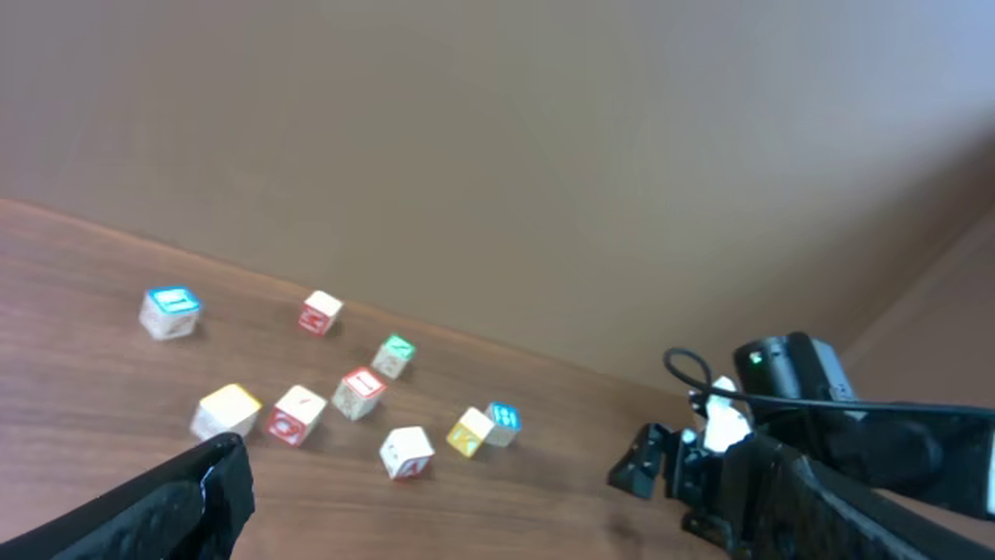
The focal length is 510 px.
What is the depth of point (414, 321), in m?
0.65
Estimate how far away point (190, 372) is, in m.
0.41
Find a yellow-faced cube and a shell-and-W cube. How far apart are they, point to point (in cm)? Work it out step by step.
Yellow-faced cube: pixel (471, 430), depth ≈ 48.9 cm
Shell-and-W cube: pixel (171, 305), depth ≈ 41.9 cm
Difference in the image plane ≈ 27.7 cm
Depth difference = 48.9 - 41.9 = 7.0 cm
Straight-line distance = sqrt(difference in the image plane^2 + depth difference^2) = sqrt(27.7^2 + 7.0^2) = 28.6 cm
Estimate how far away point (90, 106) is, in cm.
44.4
